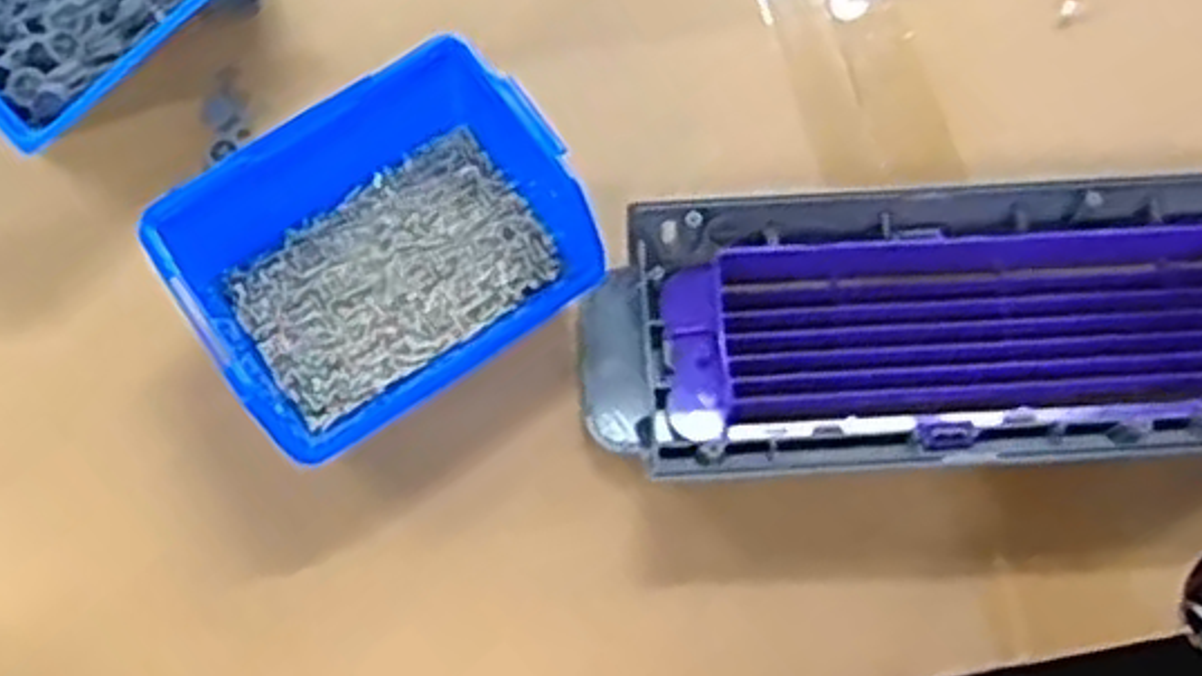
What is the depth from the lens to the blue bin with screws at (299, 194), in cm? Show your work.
Opposite edges: (209, 355), (558, 136)
Real size parallel to the image plane: about 11.9 cm
Size in pixels = sqrt((558 - 209)^2 + (355 - 136)^2) = 412 px
Focal length: about 1280 px
Distance = focal length * real size / size in pixels = 1280 * 11.9 / 412 = 37.0 cm
